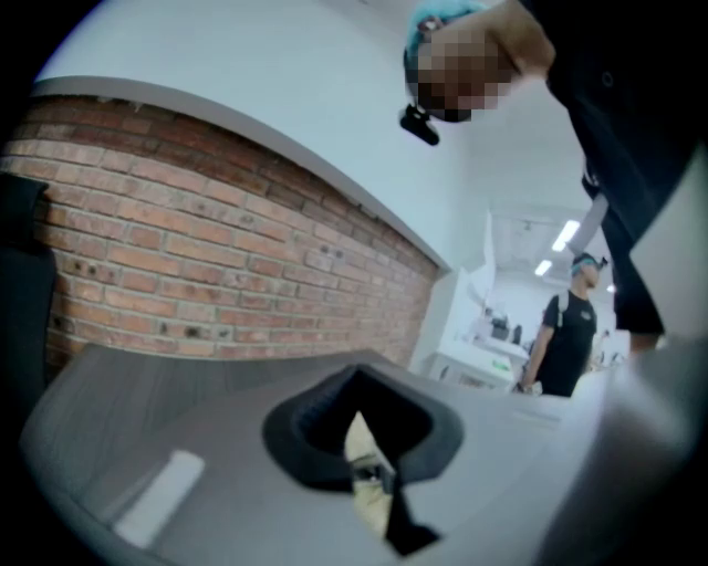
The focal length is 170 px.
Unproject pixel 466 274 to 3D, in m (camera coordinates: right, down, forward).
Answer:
(1.034, -0.089, 1.389)

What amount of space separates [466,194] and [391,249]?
3.587 feet

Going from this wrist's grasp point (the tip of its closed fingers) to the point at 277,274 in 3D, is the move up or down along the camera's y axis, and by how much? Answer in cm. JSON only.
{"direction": "up", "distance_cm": 8.4}

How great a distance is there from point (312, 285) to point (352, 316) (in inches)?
10.46

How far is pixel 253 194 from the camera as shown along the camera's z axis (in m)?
0.408

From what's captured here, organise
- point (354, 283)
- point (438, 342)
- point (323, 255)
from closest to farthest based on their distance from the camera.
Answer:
point (323, 255), point (354, 283), point (438, 342)

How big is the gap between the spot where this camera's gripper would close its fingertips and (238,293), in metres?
0.485

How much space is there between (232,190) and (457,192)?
4.772ft

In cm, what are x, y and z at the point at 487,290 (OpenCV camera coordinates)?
(303.1, 14.0, 325.1)

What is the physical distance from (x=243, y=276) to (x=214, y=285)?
90 millimetres

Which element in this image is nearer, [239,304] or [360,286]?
[239,304]

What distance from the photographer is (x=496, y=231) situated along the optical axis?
2.938 meters

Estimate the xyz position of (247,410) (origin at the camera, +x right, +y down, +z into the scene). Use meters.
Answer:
(-0.254, 0.296, 0.290)

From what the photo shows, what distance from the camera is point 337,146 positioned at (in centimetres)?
41.1

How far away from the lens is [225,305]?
414 millimetres

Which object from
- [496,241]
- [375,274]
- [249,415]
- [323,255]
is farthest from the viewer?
[496,241]

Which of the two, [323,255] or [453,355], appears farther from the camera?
[453,355]

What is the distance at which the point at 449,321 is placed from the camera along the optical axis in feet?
4.200

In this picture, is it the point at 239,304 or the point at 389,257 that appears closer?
the point at 239,304

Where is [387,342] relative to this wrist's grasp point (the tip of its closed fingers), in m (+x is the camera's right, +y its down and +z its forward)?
(0.198, 0.323, 0.920)

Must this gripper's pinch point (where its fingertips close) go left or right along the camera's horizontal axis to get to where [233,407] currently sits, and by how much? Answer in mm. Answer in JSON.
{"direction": "left", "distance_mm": 292}

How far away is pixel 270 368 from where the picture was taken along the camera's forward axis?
479 mm

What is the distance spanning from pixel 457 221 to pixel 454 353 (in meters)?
1.049

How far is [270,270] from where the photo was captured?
49.1cm

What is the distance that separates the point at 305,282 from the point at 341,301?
0.191 meters

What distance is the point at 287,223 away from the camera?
1.625 ft

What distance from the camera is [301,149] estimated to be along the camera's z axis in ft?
1.195
